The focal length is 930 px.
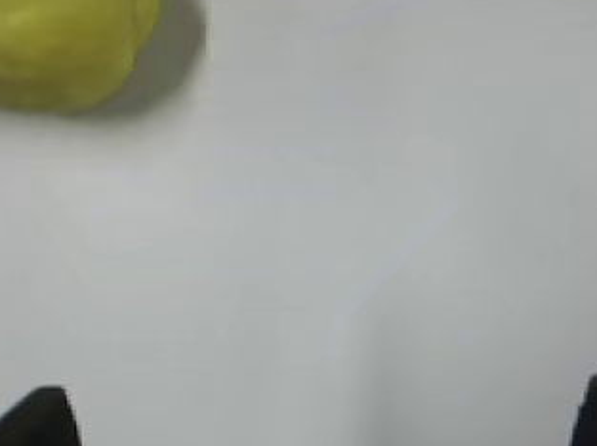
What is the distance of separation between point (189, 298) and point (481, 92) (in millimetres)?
100

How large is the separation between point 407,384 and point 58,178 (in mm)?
115

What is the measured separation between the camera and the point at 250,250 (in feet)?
0.87

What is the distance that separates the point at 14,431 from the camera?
10.4cm

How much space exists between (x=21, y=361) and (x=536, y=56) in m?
0.17

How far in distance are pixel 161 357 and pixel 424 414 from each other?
0.08 m

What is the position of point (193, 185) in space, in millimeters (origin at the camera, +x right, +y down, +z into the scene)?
(-30, -10, 267)

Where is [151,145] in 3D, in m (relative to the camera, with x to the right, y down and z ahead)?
(-0.042, -0.022, 0.269)

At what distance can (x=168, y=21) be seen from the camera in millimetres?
270

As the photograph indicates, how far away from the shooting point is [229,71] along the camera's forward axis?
10.55 inches

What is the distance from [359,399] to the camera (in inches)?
10.23

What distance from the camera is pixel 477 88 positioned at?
0.26 metres

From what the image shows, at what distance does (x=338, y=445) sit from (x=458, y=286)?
56 millimetres

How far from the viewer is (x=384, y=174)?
263 millimetres

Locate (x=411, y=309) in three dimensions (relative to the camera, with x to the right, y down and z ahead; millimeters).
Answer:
(32, 24, 260)

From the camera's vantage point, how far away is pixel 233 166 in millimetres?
267

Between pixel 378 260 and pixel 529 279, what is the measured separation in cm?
4.2

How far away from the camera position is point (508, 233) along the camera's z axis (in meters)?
0.26
